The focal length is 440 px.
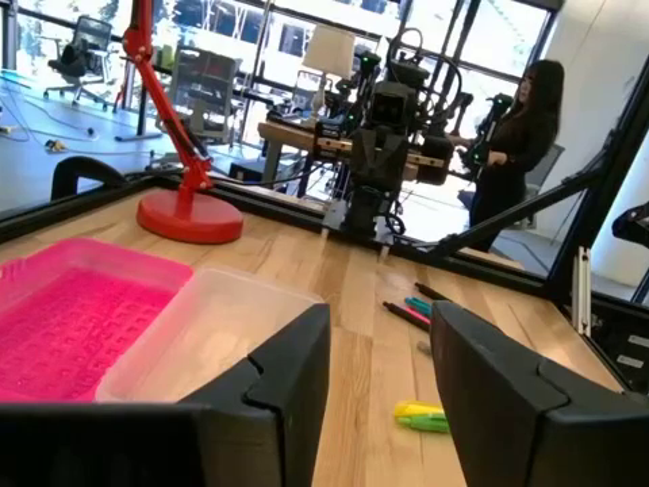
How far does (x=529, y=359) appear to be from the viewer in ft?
0.236

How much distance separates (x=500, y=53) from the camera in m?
3.825

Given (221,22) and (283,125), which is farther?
(221,22)

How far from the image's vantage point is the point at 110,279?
43.2 cm

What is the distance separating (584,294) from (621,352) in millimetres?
174

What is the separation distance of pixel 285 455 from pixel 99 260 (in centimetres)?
45.2

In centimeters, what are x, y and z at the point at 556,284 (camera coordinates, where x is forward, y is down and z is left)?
(75.8, 7.3, -41.3)

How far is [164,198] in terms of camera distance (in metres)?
0.663

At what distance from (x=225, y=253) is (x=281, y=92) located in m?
3.390

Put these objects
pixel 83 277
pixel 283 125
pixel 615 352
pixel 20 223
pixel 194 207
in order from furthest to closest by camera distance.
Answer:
1. pixel 283 125
2. pixel 615 352
3. pixel 194 207
4. pixel 20 223
5. pixel 83 277

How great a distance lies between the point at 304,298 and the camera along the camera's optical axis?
1.462ft

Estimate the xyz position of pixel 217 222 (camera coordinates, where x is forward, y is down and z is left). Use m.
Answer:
(0.623, -0.029, 0.150)

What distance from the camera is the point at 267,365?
0.235 feet

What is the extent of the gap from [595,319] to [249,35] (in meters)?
3.610

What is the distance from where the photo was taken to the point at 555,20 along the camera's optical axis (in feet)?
11.951

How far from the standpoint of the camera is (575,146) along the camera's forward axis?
3.825 m

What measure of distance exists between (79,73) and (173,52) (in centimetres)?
149.7

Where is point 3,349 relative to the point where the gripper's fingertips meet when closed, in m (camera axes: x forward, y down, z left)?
(0.200, 0.053, 0.237)

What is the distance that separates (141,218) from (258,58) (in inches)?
134.61

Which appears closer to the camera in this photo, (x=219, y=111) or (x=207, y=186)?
(x=207, y=186)

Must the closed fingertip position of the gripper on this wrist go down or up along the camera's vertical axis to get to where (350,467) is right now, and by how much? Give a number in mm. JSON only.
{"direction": "down", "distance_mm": 131}

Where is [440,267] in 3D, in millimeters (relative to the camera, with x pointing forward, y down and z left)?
(779, 42, -208)

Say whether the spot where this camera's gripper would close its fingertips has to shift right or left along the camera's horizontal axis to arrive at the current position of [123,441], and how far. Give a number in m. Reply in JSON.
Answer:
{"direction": "left", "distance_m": 0.031}

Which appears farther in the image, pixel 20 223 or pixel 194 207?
pixel 194 207

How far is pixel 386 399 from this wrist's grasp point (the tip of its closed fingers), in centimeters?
28.5

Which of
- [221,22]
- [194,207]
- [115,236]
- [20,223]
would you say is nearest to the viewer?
[20,223]

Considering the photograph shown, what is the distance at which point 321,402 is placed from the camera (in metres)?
0.089
